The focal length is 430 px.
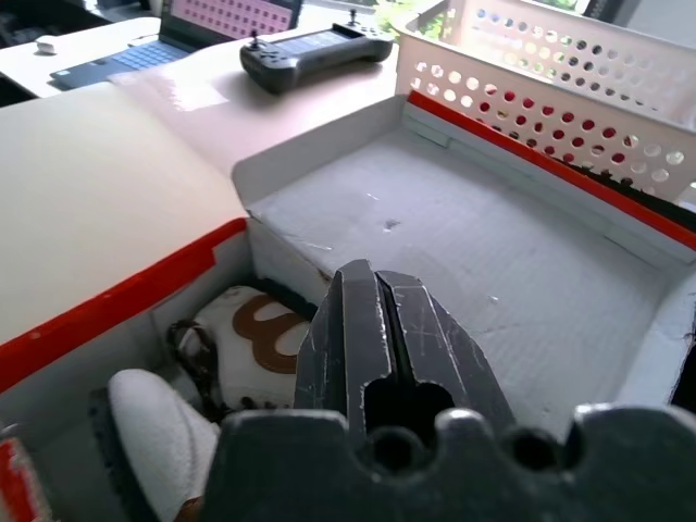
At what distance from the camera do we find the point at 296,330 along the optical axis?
8.19 inches

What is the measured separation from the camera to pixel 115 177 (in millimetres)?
341

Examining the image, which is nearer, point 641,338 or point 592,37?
point 641,338

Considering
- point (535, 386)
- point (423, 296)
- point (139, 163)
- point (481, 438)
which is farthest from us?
point (139, 163)

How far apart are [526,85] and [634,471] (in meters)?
0.31

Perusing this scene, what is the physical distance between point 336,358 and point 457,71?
1.078 ft

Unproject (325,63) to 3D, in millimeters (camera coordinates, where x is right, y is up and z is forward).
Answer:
(-19, 222, 482)

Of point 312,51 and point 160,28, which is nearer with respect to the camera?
point 312,51

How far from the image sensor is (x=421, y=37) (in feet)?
1.12

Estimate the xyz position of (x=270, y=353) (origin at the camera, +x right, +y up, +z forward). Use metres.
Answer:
(-0.034, -0.043, 0.199)

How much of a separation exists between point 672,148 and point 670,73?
0.20 m

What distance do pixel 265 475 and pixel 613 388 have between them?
6.17 inches

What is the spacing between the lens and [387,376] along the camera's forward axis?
0.06m

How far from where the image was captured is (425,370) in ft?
0.21

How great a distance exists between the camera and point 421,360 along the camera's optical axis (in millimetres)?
65

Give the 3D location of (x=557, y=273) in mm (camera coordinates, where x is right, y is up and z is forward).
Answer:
(100, -6, 200)

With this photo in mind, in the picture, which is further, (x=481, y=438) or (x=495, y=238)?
(x=495, y=238)

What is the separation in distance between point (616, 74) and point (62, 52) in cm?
84.1

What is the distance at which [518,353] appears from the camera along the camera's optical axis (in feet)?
0.54

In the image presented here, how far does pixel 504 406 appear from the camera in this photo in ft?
0.20

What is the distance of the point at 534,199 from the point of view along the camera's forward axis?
252 mm

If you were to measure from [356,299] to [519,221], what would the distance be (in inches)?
7.05

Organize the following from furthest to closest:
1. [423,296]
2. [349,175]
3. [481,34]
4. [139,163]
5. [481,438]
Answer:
[481,34]
[139,163]
[349,175]
[423,296]
[481,438]
